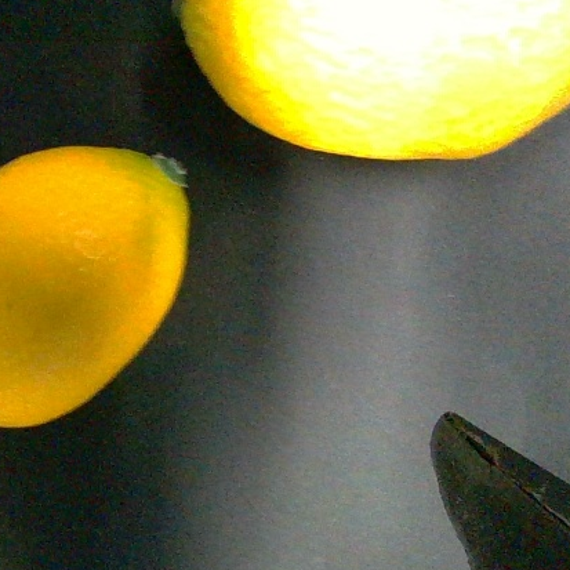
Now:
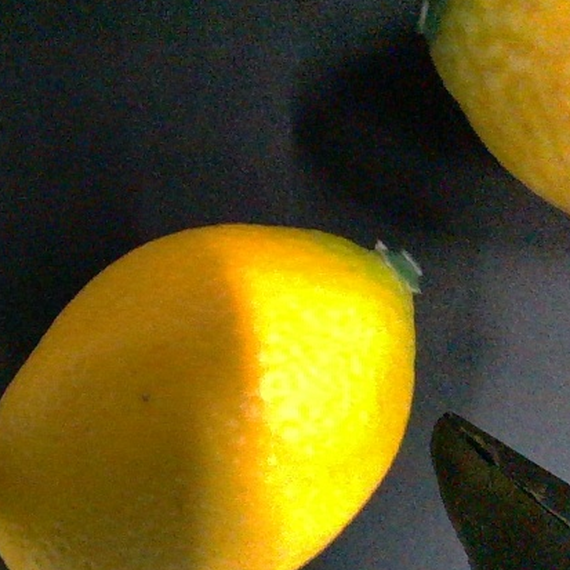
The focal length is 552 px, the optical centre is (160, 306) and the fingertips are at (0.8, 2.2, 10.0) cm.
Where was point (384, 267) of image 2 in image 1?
[156, 166]
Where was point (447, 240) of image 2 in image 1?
[222, 162]
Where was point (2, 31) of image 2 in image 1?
out of view
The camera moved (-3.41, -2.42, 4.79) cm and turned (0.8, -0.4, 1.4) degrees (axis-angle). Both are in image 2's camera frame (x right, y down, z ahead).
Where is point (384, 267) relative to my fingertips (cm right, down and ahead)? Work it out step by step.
In image 1: (156, 166)
Lens distortion: small
Corrected for the turn = (156, 166) rotated by (-0.8, 0.4, -1.4) degrees = (157, 174)
Parallax in x = 157 − 384 = -227 px
Pixels from centre = 157 − 160 = -3 px
Depth = (focal length × move right − pixels from centre × move ahead) / parallax = (552 × (-3.41) − (-3) × 4.79) / (-227) = (-1882.32 − (-14.37)) / (-227) = -1867.95 / (-227) = 8.2 cm
Right of the camera = (x − centre x) × depth / focal length = (384 − 160) × 8.2 / 552 = 3.3 cm
Down from the camera = (y − centre y) × depth / focal length = (267 − 306) × 8.2 / 552 = -0.6 cm
From the fingertips = (right, down, depth) − fingertips = (3.3, -0.6, 8.2) − (0.8, 2.2, 10.0) = (2.5, -2.8, -1.8) cm
Between the fingers? no
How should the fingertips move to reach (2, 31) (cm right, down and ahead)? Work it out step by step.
In image 1: out of view, so can't triangulate
Estimated depth ≈ 14.2 cm
Right of the camera = (x − centre x) × depth / focal length = (2 − 160) × 14.2 / 552 = -4.1 cm
Down from the camera = (y − centre y) × depth / focal length = (31 − 306) × 14.2 / 552 = -7.1 cm
From the fingertips = (right, down, depth) − fingertips = (-4.1, -7.1, 14.2) − (0.8, 2.2, 10.0) = (-4.9, -9.3, 4.2) cm
Between the fingers? no
